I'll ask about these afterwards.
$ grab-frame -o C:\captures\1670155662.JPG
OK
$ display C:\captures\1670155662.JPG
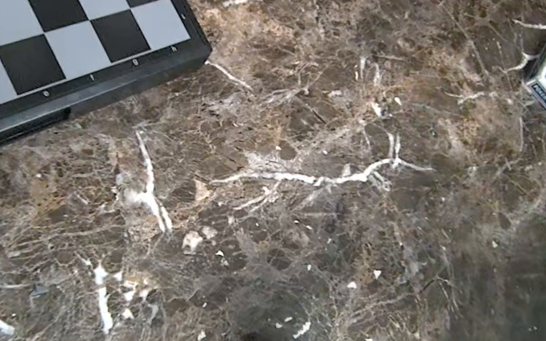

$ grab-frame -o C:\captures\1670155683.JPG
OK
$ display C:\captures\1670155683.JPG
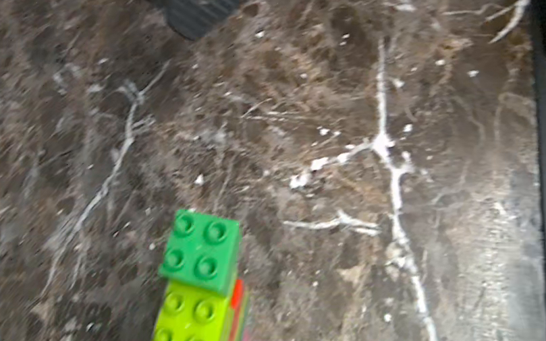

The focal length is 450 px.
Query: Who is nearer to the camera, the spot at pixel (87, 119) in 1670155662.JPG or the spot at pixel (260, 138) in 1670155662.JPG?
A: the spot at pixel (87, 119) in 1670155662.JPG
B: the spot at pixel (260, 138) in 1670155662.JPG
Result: A
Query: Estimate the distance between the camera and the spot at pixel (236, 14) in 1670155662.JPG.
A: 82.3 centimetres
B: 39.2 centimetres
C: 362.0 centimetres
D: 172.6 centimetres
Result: B
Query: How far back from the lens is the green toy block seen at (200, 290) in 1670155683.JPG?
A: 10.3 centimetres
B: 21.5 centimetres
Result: B
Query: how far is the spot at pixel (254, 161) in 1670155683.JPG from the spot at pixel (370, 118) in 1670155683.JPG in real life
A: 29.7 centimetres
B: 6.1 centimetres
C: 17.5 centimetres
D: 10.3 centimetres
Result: D
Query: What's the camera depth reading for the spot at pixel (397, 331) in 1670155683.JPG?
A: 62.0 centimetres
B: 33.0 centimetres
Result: B
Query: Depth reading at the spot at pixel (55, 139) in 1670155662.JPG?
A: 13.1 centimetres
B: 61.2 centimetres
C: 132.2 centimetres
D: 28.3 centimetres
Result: D
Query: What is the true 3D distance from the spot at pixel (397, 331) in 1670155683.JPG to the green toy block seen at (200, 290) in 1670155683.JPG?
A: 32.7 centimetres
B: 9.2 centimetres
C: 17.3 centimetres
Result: C
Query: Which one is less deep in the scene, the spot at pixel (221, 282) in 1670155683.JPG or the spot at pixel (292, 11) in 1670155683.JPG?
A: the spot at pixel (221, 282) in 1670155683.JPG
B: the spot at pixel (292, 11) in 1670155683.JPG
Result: A
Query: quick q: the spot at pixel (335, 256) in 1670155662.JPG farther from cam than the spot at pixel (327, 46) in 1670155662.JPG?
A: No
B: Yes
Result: A
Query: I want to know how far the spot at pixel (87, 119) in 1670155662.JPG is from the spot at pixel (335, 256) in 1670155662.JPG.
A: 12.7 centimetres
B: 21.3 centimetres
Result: B
